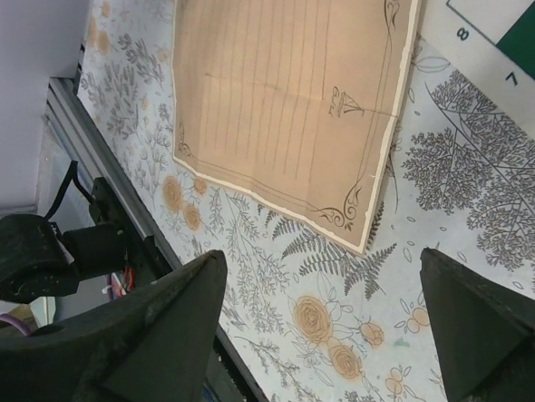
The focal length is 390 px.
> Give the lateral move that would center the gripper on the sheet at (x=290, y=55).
Left 2.5 cm
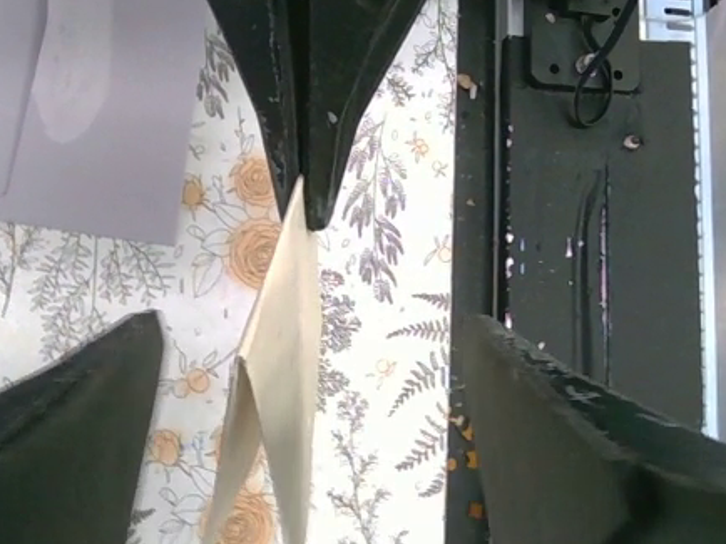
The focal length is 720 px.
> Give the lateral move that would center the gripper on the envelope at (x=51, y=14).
Left 13.9 cm
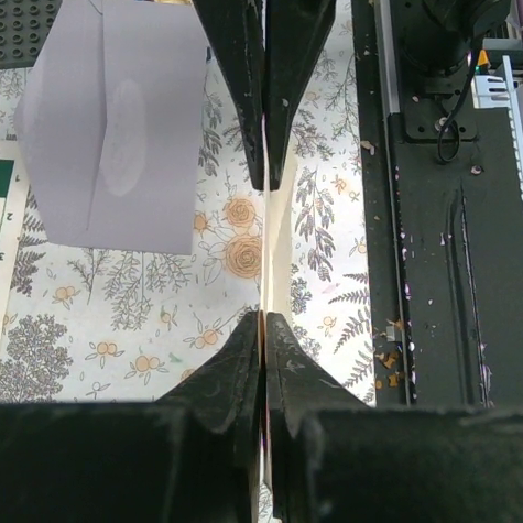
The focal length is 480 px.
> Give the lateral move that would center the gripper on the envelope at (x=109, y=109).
Left 14.1 cm
